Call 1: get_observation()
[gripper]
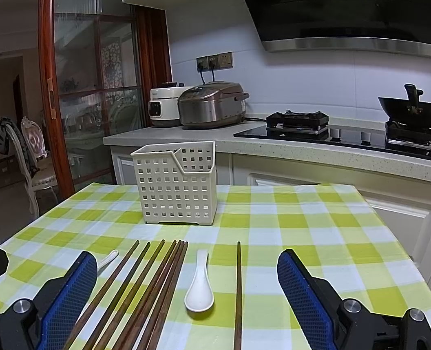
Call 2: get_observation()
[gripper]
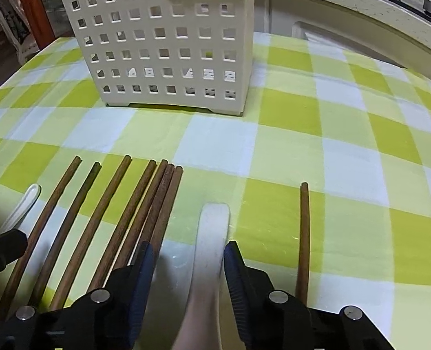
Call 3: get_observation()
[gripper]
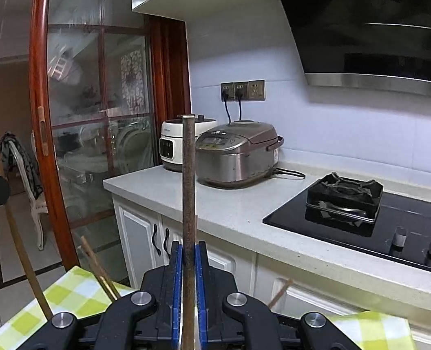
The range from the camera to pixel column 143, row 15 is 122 cm.
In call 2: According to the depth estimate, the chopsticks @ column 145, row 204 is 16 cm from the camera.
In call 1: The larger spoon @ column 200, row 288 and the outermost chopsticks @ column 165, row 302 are 5 cm apart.
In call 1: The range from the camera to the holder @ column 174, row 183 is 45 cm.
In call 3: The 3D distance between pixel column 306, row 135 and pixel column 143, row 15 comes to 111 cm.
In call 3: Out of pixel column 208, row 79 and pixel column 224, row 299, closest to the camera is pixel column 224, row 299.
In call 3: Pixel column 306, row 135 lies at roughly 102 cm from the camera.
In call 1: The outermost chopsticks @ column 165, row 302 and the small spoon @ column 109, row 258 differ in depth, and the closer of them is the outermost chopsticks.
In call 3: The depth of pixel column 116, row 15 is 109 cm.
